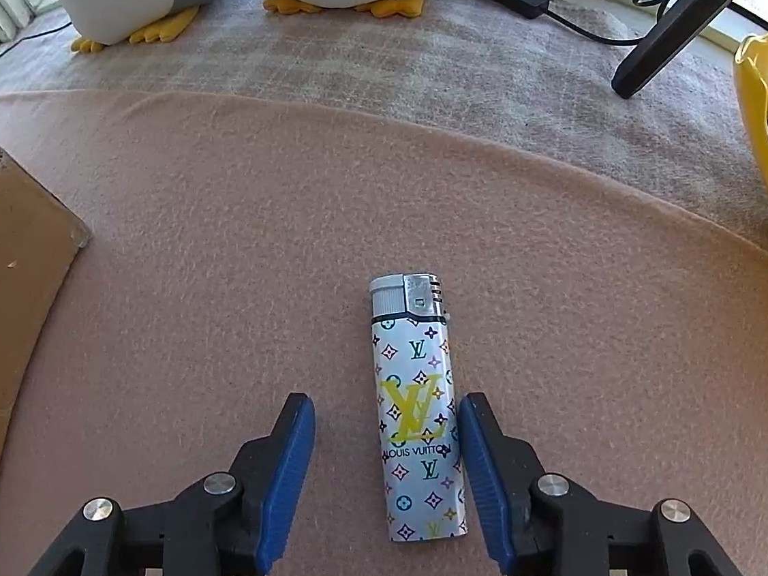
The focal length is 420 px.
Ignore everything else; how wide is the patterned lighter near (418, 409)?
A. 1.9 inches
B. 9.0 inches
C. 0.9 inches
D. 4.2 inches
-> C. 0.9 inches
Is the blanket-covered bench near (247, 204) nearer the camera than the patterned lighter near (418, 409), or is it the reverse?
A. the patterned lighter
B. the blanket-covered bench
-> A. the patterned lighter
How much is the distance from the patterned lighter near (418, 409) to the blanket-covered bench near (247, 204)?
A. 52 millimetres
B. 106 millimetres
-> B. 106 millimetres
